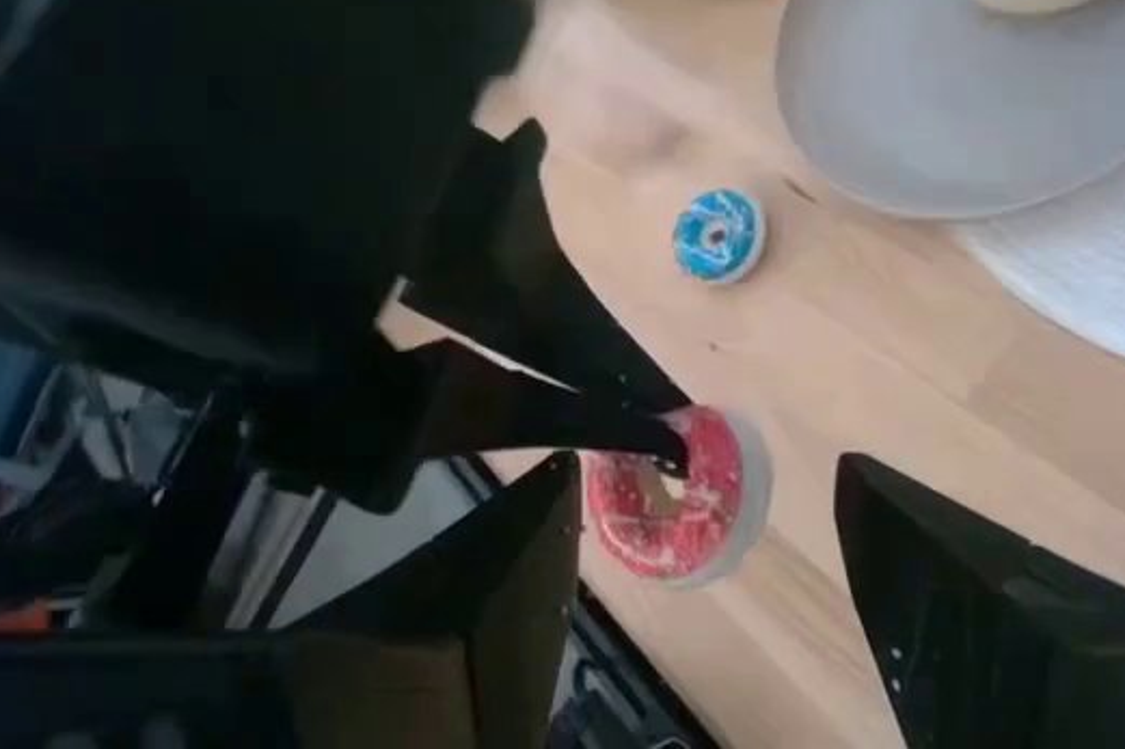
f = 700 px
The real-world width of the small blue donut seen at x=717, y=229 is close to 0.05 m.
